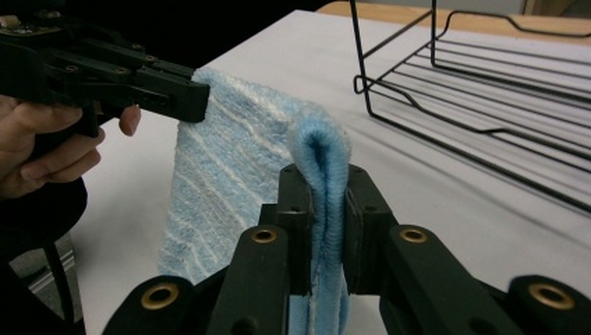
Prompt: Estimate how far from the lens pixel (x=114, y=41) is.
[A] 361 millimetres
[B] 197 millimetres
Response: [B] 197 millimetres

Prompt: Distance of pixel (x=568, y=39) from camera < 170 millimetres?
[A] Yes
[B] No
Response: [B] No

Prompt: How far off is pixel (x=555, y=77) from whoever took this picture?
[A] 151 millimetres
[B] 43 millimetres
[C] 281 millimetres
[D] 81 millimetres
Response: [C] 281 millimetres

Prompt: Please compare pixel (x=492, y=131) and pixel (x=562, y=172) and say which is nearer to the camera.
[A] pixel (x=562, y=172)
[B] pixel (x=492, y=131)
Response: [A] pixel (x=562, y=172)

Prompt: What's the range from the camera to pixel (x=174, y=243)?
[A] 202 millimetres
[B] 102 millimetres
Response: [A] 202 millimetres

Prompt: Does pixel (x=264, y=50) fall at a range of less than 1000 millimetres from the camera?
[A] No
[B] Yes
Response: [B] Yes

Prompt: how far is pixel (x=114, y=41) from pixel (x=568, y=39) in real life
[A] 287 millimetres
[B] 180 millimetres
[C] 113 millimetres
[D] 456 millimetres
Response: [D] 456 millimetres

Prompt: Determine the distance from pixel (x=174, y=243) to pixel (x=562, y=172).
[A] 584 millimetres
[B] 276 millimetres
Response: [B] 276 millimetres

